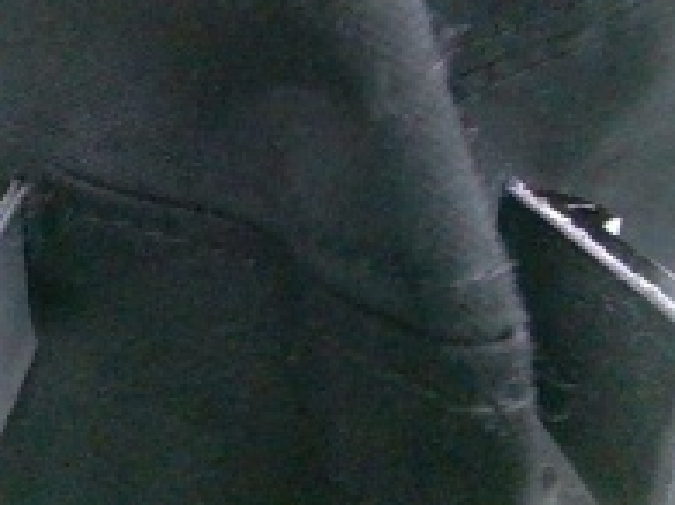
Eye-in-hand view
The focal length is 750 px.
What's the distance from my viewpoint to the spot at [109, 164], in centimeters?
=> 10.8 cm
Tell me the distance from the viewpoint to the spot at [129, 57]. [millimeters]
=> 111 mm
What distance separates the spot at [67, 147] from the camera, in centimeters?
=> 9.6 cm
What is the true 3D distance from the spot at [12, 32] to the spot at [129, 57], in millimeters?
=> 19 mm
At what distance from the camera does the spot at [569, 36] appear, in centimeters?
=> 13.3 cm
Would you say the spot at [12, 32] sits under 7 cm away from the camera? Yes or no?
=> no
